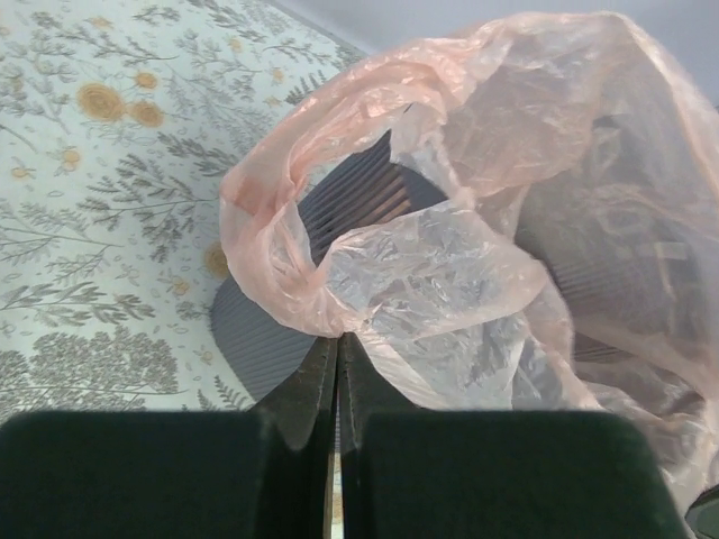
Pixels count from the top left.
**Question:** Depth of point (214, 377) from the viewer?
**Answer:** 416 millimetres, roughly.

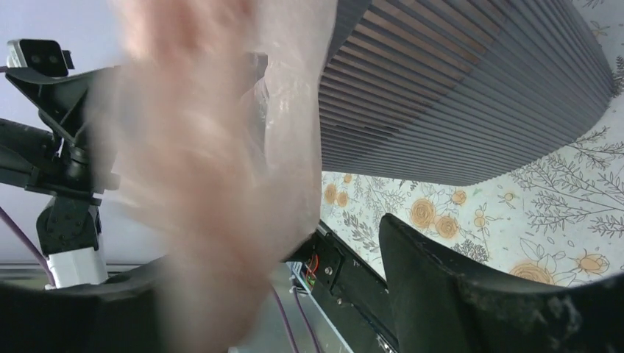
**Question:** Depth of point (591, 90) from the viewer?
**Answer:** 248 millimetres, roughly.

